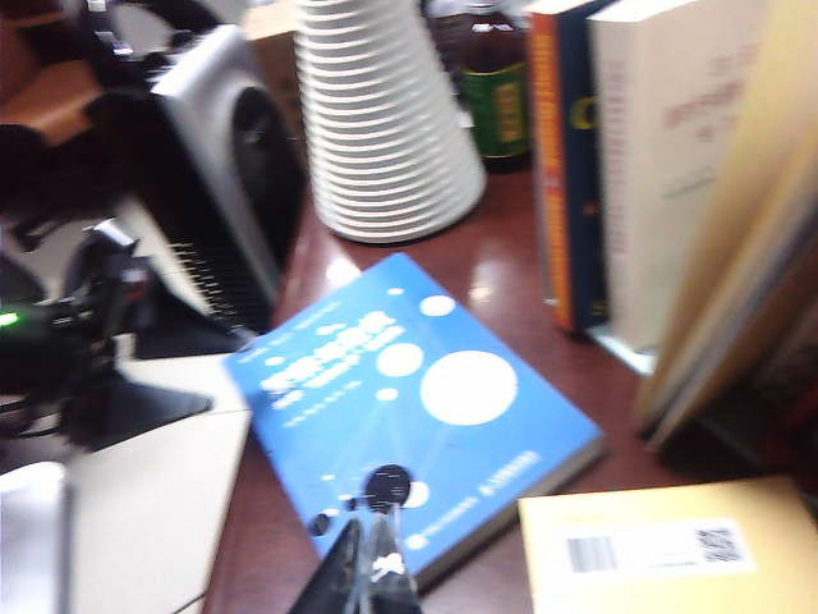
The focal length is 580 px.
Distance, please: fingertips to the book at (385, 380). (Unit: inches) That's about 12.4 in.
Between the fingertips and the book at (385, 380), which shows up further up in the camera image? In the camera image, the book at (385, 380) appears further up.
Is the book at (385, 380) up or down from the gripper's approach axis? The gripper should go down.
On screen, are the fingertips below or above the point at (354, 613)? In the photo, the fingertips are above the point at (354, 613).
